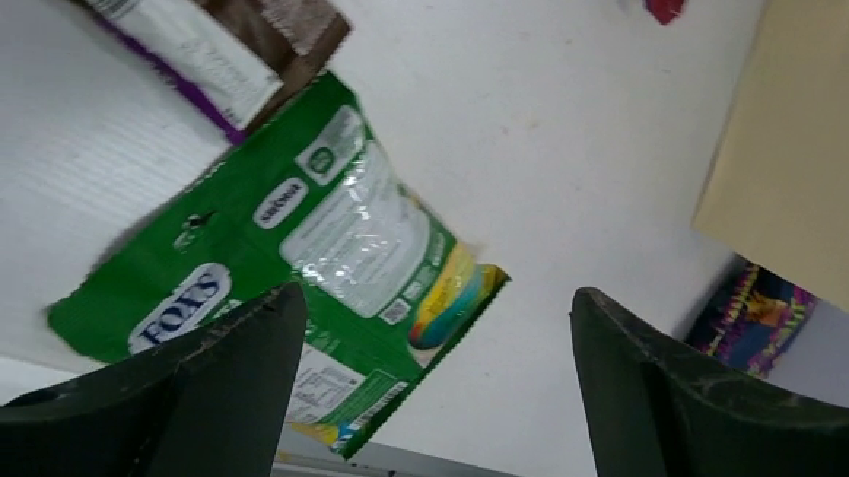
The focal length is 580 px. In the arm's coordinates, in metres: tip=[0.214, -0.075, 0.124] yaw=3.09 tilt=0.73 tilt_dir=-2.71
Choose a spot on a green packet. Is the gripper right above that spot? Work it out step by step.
Green packet: pixel (307, 204)
Going straight down, the gripper lands at: (287, 173)
Offset right in the picture ≈ 0.003 m
Offset up in the picture ≈ -0.011 m
Picture right, in the arm's axes = (cos(yaw), sin(yaw)) = (cos(3.09), sin(3.09)) = (-0.999, 0.052)
Picture up, in the arm's axes = (-sin(yaw), cos(yaw)) = (-0.052, -0.999)
Move = offset right × picture right + offset up × picture up = 0.003 × (-0.999, 0.052) + (-0.011) × (-0.052, -0.999) = (-0.002, 0.011) m
Target = tip + move = (0.214, -0.075) + (-0.002, 0.011) = (0.212, -0.064) m
Distance to move = √((-0.002)² + 0.011²) = 0.011 m
Lined up (within 0.02 m)? 0.011 < 0.02, so yes
